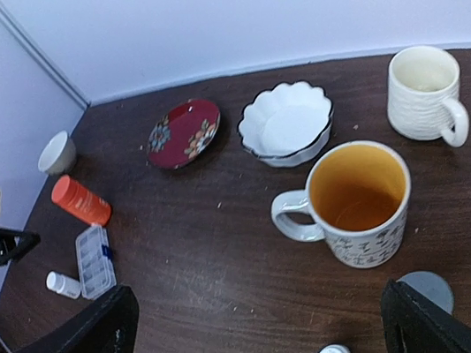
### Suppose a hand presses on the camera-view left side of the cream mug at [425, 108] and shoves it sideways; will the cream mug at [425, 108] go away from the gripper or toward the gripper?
away from the gripper

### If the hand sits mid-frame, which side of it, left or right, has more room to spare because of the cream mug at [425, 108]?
left

